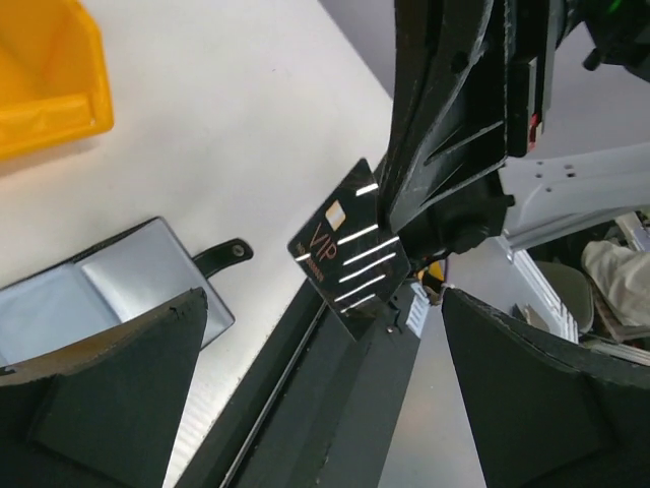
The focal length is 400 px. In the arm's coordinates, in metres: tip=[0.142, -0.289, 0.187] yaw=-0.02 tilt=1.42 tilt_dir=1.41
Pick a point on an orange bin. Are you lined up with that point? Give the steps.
Orange bin: at (55, 76)
Where the gripper would land if lowered straight down: (147, 367)
Error right in the picture: about -0.109 m
Error up in the picture: about 0.177 m
Picture right, in the arm's axes = (cos(yaw), sin(yaw)) = (cos(-0.02), sin(-0.02)) = (1.000, -0.020)
Picture up, in the arm's axes = (-sin(yaw), cos(yaw)) = (0.020, 1.000)
Move = error right * picture right + error up * picture up = -0.109 * (1.000, -0.020) + 0.177 * (0.020, 1.000) = (-0.105, 0.179) m
New position = tip + move = (0.142, -0.289) + (-0.105, 0.179) = (0.037, -0.110) m
Distance to move = sqrt((-0.105)^2 + 0.179^2) = 0.208 m
Lined up (within 0.02 m)? 0.208 >= 0.02, so no
